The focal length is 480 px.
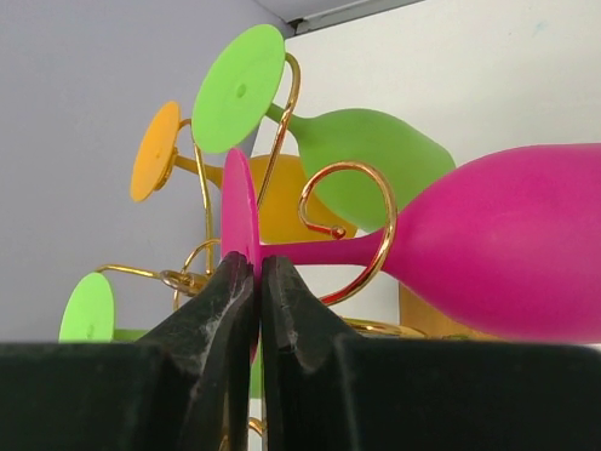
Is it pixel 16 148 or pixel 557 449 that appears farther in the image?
pixel 16 148

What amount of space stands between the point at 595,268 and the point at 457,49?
0.50 meters

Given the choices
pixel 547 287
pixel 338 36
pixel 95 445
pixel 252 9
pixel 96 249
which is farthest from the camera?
pixel 252 9

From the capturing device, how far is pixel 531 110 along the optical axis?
49.5 centimetres

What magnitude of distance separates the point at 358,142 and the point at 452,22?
401 millimetres

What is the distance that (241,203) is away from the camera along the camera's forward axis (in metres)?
0.15

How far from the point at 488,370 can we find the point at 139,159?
1.126 feet

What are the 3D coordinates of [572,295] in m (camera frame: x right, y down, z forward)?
(0.082, 0.021, 0.150)

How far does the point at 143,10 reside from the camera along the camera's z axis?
2.217 feet

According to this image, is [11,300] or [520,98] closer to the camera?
[520,98]

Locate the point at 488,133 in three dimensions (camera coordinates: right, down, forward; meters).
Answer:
(0.201, -0.099, 0.520)

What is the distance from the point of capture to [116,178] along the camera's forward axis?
0.69 metres

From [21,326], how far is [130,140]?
0.30m

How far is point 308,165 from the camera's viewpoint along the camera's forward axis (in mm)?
292

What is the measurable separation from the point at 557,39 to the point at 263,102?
1.350 feet

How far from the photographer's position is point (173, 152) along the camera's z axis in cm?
30.3

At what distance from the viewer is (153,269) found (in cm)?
75.0

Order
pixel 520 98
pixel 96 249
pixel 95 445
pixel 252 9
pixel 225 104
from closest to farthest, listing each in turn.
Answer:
1. pixel 95 445
2. pixel 225 104
3. pixel 520 98
4. pixel 96 249
5. pixel 252 9

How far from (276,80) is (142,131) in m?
0.54

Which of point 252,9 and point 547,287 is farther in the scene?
point 252,9

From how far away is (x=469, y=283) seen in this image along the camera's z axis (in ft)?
0.52

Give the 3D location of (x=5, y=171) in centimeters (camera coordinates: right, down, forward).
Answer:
(-38.0, -6.9, 58.1)

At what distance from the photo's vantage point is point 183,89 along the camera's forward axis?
0.74 metres
